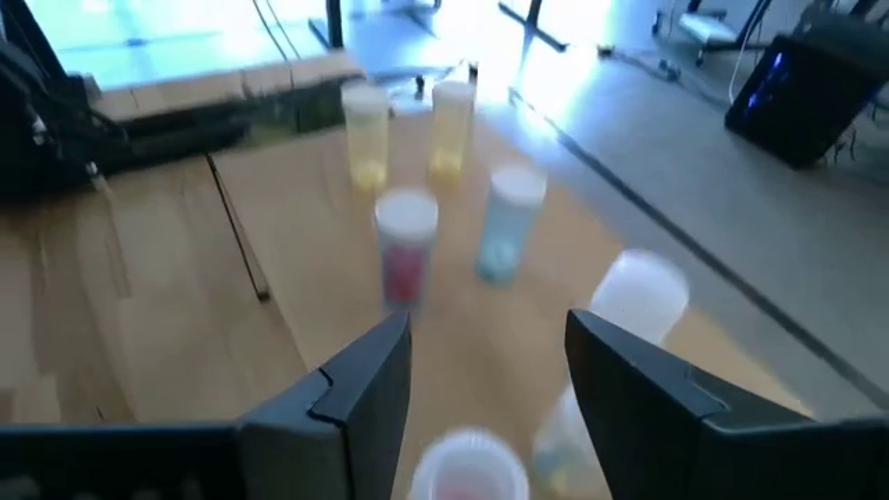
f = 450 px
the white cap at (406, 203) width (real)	2.5 centimetres.
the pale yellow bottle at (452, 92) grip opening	2.3 centimetres.
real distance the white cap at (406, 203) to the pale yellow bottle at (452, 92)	9.9 centimetres.
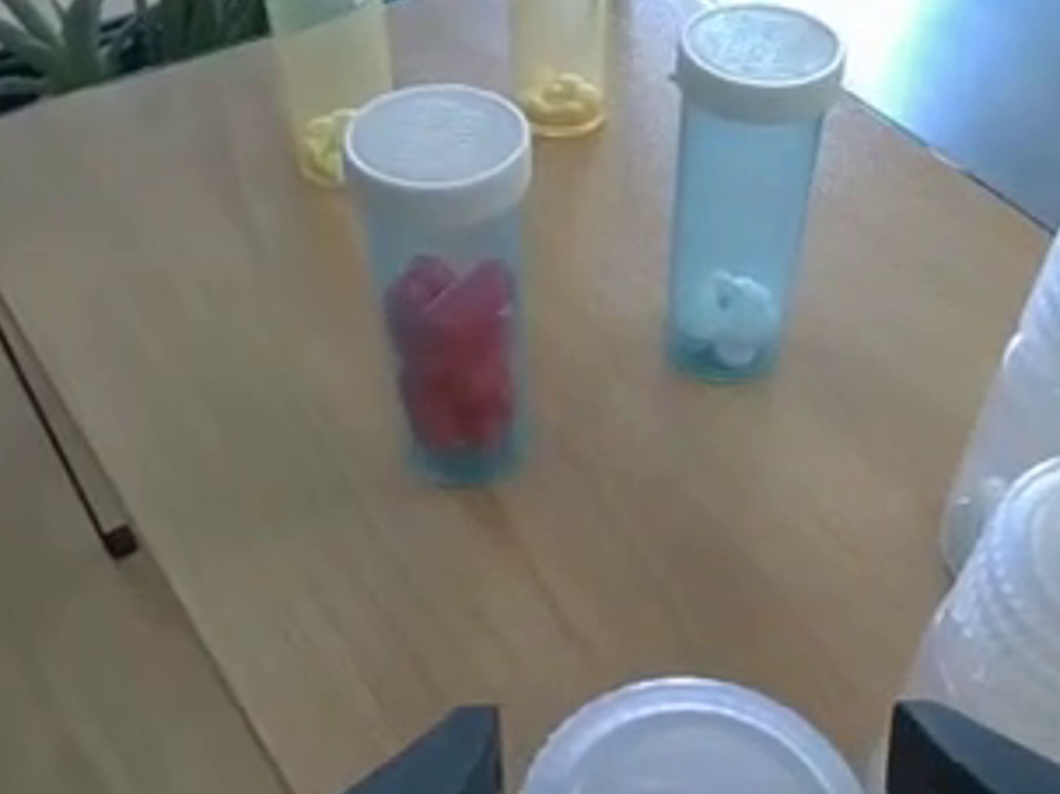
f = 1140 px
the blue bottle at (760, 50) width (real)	2.2 centimetres.
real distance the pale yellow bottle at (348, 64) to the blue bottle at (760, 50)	10.0 centimetres.
